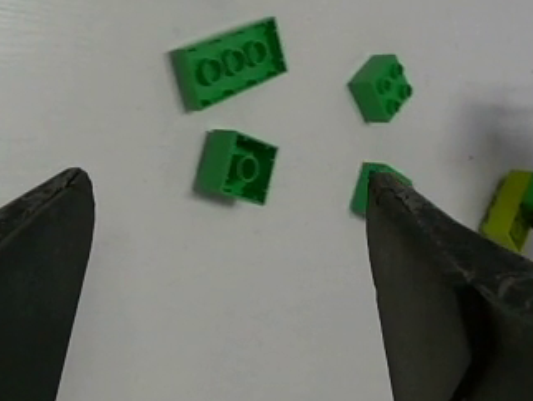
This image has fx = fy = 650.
Would the green lego @ 227,63 go between two walls 7 centimetres apart? (Y/N)
Answer: Y.
What's the small green brick @ 235,168's width (centimeters)?
Answer: 3.8
